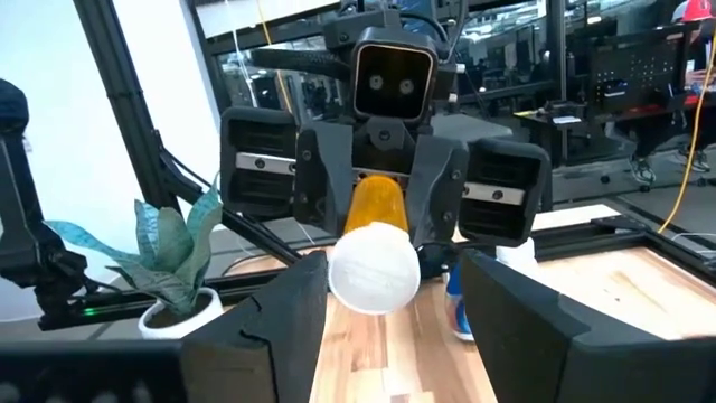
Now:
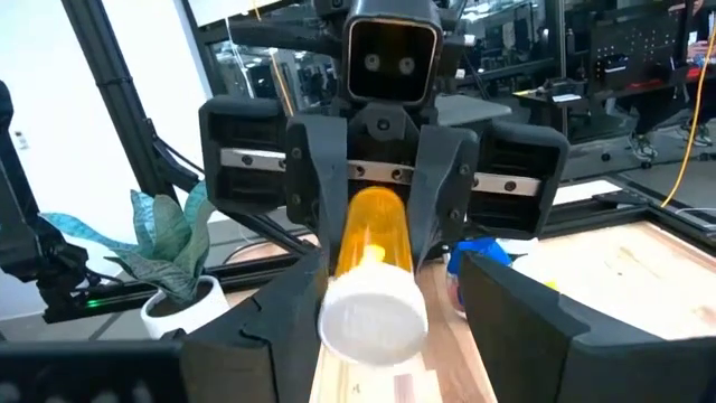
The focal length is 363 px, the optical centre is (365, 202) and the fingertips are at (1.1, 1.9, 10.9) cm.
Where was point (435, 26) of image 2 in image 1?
[432, 52]
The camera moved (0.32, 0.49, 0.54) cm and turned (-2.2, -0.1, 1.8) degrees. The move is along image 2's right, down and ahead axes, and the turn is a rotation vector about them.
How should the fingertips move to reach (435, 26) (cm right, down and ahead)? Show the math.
Match in image 1: (432, 52)
Lens distortion: small
With the camera's turn undone = (432, 52) rotated by (2.2, 0.1, -1.8) degrees = (429, 33)
Disparity in y = 33 - 26 = 7 px, too small to triangulate
Depth by eye ~ 16.5 cm
Right of the camera = (x - centre x) * depth / focal length = (435 - 365) * 16.5 / 363 = 3.2 cm
Down from the camera = (y - centre y) * depth / focal length = (26 - 202) * 16.5 / 363 = -8.0 cm
Offset = (right, down, depth) - fingertips = (3.2, -8.0, 16.5) - (1.1, 1.9, 10.9) = (2.1, -9.9, 5.6) cm
Would closing now pinch that exact spot? no
